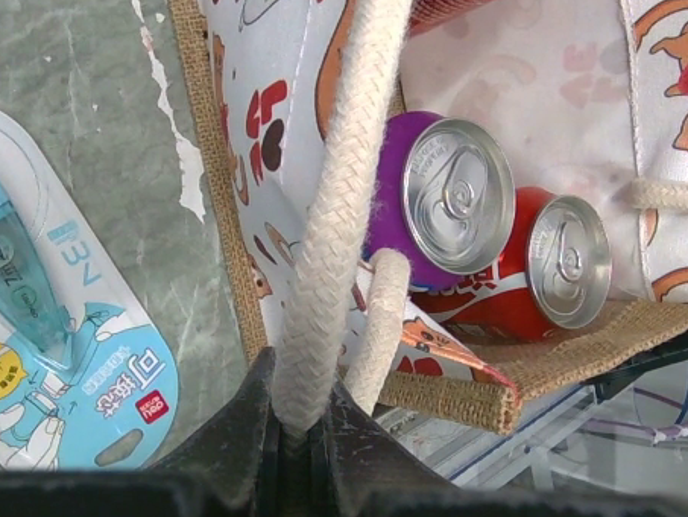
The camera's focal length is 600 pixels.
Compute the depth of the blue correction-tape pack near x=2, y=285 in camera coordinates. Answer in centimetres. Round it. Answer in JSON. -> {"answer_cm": 21}
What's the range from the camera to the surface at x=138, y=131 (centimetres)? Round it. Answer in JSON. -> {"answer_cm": 26}
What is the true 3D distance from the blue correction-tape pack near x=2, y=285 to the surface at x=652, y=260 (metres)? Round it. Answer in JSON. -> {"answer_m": 0.26}
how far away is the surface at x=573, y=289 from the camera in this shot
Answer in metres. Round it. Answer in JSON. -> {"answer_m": 0.24}
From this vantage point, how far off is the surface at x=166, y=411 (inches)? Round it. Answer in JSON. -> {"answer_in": 10}
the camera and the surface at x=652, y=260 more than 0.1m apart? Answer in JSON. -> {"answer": true}
